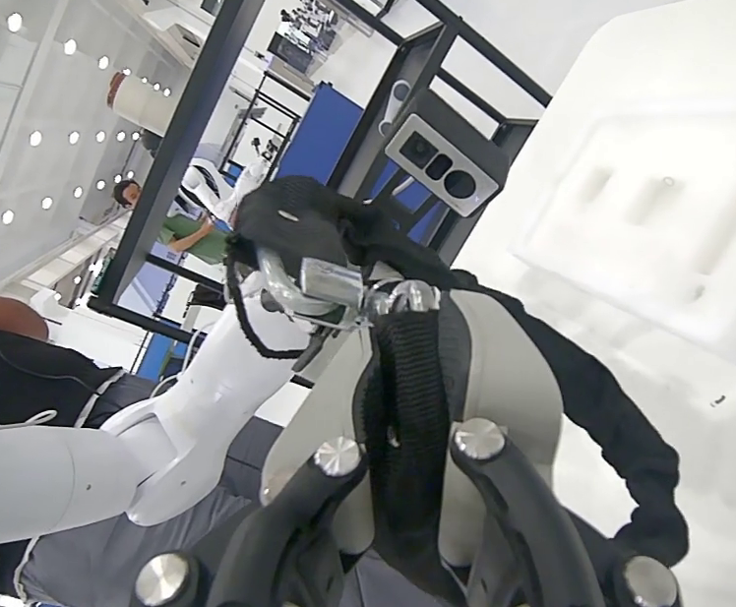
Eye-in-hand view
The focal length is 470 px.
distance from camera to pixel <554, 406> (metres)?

0.095

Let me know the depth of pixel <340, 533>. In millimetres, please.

84

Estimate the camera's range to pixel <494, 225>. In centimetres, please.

72.9

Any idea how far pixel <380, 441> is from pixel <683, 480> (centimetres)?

33.3

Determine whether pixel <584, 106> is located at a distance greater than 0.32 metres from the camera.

yep

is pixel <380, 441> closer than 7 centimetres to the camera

nope

